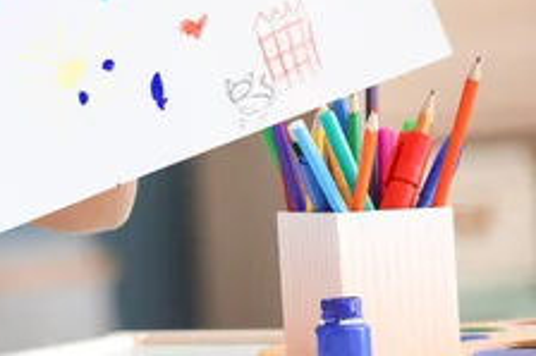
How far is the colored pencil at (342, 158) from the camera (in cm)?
216.7
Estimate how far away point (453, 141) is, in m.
2.16
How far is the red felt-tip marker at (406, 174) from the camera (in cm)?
215.4
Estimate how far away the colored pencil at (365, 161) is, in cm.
215.2
